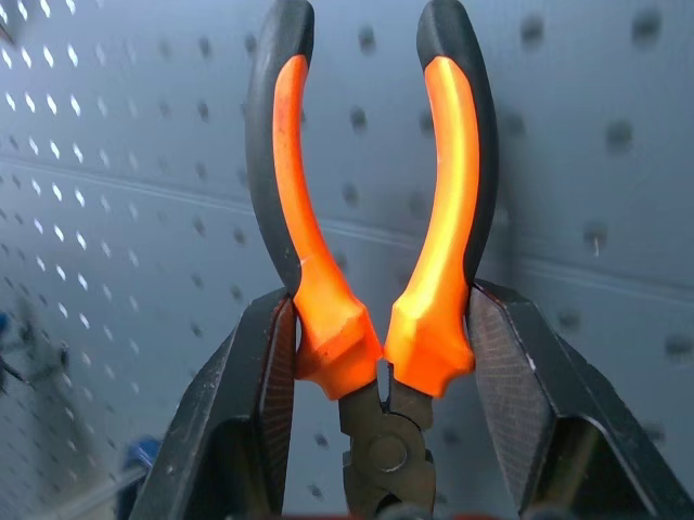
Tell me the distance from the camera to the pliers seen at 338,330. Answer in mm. around 87 mm
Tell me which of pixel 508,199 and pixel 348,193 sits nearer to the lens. pixel 508,199
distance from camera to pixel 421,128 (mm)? around 133 mm
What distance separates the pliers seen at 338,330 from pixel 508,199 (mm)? around 71 mm
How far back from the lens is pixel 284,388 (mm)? around 79 mm
